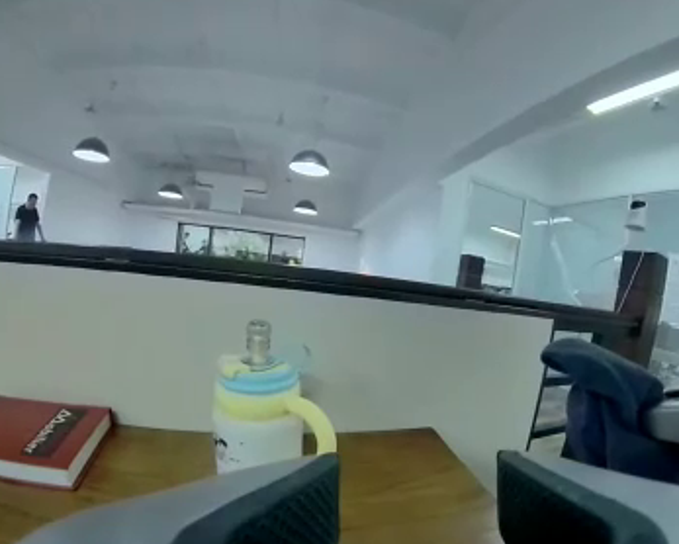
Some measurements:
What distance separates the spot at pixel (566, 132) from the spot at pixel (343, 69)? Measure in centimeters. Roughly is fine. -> Looks like 284 cm.
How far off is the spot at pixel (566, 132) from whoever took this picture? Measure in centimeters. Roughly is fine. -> Looks like 286 cm.
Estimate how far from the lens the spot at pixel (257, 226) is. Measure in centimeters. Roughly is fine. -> Roughly 556 cm.
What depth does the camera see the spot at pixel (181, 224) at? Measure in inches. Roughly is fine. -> I'd say 217 in.
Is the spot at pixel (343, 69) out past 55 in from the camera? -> yes
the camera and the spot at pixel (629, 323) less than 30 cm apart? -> no
